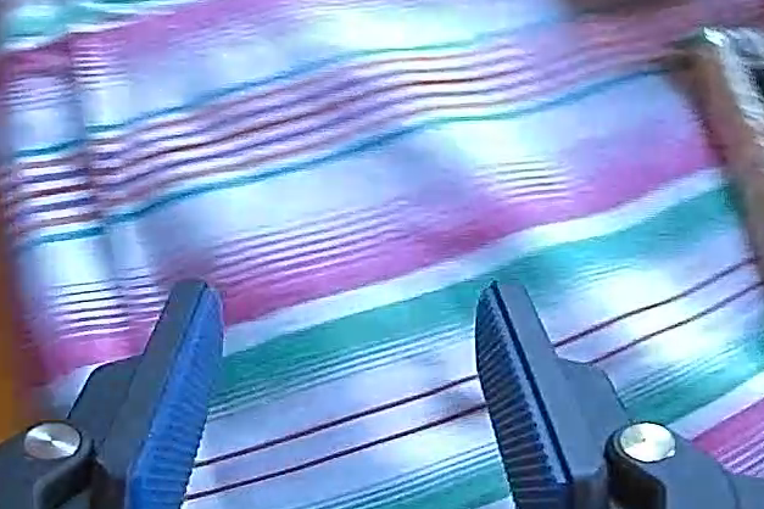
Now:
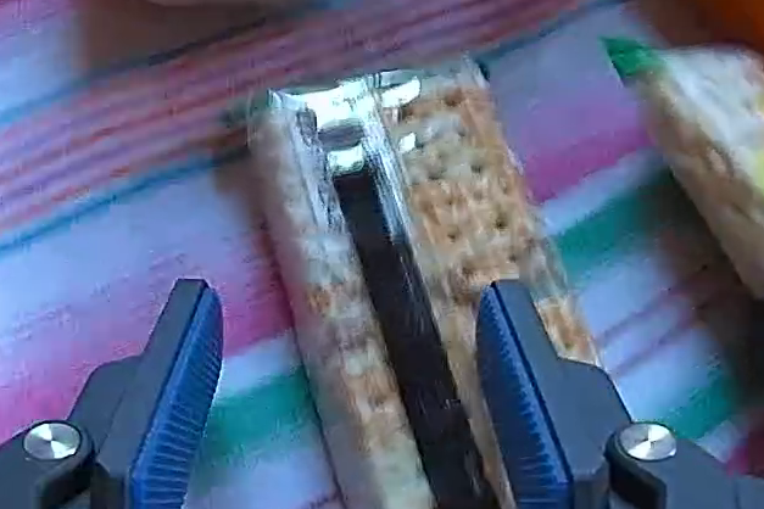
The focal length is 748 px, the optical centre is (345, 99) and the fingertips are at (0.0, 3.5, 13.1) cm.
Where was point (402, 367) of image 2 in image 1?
out of view
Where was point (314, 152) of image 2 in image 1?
[742, 61]
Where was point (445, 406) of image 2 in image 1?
out of view
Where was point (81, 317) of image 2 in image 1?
[606, 148]
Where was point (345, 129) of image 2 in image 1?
[753, 52]
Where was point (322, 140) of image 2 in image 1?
[744, 56]
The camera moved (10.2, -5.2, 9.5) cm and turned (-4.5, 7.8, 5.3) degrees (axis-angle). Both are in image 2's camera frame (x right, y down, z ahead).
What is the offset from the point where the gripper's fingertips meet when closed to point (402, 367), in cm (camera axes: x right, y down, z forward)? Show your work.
In image 1: out of view, so can't triangulate
Estimated depth ≈ 12.1 cm
Right of the camera ≈ 1.0 cm
Down from the camera ≈ 4.5 cm
From the fingertips = (right, down, depth) - fingertips = (1.0, 4.5, 12.1) - (0.0, 3.5, 13.1) = (1.0, 1.0, -1.0) cm
Between the fingers? yes
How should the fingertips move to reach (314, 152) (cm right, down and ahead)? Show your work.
In image 1: (742, 61)
Lens distortion: too large to triangulate
Estimated depth ≈ 14.2 cm
Right of the camera = (x - centre x) · depth / focal length = (314 - 345) · 14.2 / 748 = -0.6 cm
Down from the camera = (y - centre y) · depth / focal length = (152 - 99) · 14.2 / 748 = 1.0 cm
From the fingertips = (right, down, depth) - fingertips = (-0.6, 1.0, 14.2) - (0.0, 3.5, 13.1) = (-0.6, -2.5, 1.1) cm
Between the fingers? no
